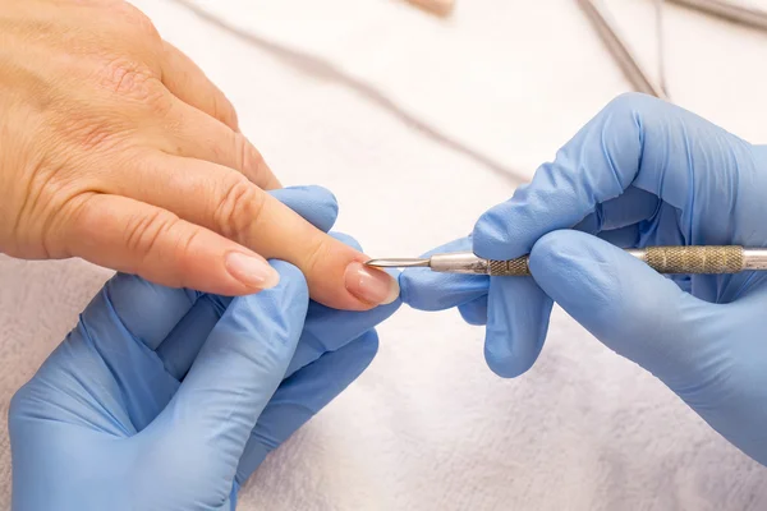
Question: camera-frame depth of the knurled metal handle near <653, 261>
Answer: 23.7 centimeters.

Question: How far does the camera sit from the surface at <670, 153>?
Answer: 24.2 centimeters.

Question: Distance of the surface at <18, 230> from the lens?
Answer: 24.8 centimeters.

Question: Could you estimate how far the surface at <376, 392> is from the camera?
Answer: 27.3 centimeters.

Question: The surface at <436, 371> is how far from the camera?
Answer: 27.5 centimeters.

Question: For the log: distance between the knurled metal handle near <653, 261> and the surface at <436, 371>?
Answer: 6.6 centimeters.

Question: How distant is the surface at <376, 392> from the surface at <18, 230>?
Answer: 9.6 centimeters.

